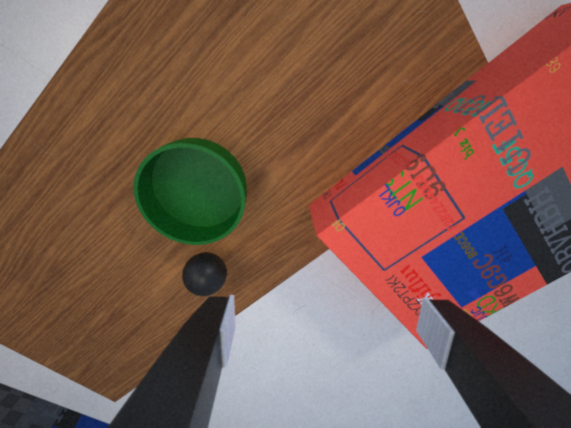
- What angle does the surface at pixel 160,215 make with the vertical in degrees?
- 3 degrees
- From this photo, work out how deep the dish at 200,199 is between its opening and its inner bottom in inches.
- 1 inch
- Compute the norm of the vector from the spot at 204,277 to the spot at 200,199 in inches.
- 3 inches
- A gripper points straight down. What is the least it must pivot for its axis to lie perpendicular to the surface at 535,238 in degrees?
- 0 degrees
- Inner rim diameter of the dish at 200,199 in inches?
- 3 inches
